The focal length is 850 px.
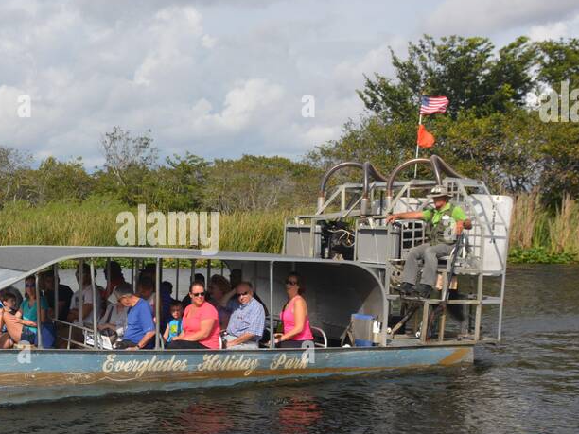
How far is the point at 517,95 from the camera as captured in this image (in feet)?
177

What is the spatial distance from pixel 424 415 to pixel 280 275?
483cm

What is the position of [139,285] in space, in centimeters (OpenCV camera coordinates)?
(-251, 114, 1411)

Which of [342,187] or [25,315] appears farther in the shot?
[342,187]

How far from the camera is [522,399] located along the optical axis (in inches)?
587

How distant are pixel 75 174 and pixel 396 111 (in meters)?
19.8

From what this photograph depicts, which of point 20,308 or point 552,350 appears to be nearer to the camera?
point 20,308

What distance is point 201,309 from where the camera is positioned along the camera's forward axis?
14.0 metres

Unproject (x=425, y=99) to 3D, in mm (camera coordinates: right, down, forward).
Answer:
(2866, -2502, 19204)

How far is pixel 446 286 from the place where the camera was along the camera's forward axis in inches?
630

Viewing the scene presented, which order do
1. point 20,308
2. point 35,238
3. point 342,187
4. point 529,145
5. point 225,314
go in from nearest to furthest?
point 20,308 < point 225,314 < point 342,187 < point 35,238 < point 529,145

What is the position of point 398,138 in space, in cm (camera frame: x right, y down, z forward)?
(584, -423, 4827)

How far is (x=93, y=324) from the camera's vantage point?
1388cm

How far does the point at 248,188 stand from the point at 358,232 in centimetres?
3535

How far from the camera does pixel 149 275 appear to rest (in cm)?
1427

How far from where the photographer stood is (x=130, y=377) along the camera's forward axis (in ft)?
42.6

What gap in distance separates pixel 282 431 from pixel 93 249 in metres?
3.87

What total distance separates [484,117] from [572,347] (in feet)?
97.5

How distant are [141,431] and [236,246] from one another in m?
22.3

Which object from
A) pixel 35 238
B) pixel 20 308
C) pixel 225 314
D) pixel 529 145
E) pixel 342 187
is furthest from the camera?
pixel 529 145

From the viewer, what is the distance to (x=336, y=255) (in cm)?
1793

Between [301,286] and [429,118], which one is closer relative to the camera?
[301,286]

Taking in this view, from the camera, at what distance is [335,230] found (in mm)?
18422
